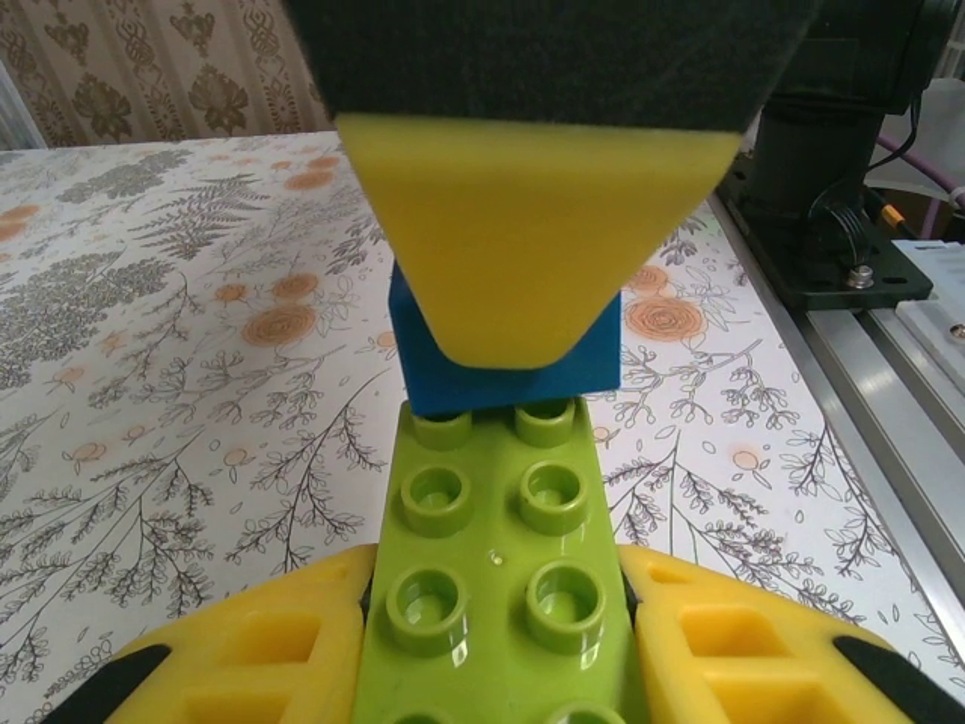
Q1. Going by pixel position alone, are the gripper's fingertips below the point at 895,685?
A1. No

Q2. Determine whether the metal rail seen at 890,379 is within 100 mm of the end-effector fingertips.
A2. No

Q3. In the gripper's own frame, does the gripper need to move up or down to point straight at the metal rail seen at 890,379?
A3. Down

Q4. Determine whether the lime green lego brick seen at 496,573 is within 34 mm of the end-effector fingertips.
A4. Yes

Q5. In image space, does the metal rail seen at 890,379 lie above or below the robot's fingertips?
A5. Above

